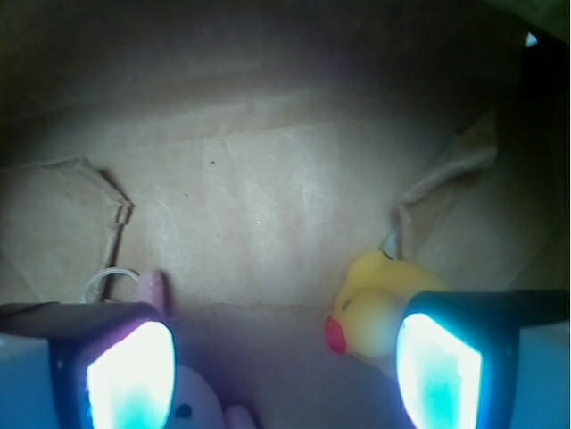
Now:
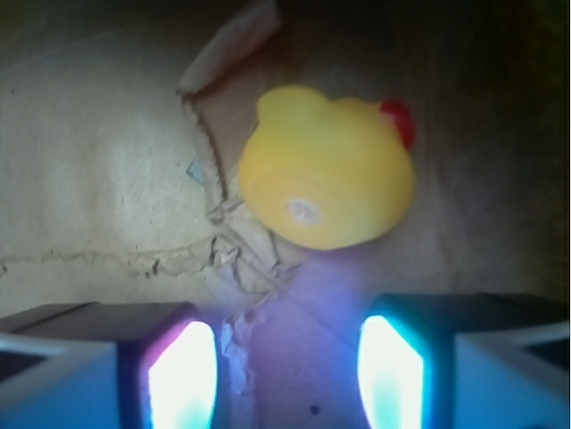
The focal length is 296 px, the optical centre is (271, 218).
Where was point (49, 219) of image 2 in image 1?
[258, 276]
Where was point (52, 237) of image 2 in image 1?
[261, 291]
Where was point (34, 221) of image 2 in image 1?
[244, 276]
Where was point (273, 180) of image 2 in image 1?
moved
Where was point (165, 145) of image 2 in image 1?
[360, 224]
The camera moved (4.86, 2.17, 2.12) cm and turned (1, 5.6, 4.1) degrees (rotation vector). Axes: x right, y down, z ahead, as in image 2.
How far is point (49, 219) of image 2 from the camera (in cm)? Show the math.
In image 1: (258, 276)
Lens distortion: too large to triangulate
Estimated depth ~ 7.7 cm
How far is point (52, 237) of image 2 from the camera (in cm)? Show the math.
In image 1: (261, 291)
Lens distortion: too large to triangulate
Estimated depth ~ 7.7 cm
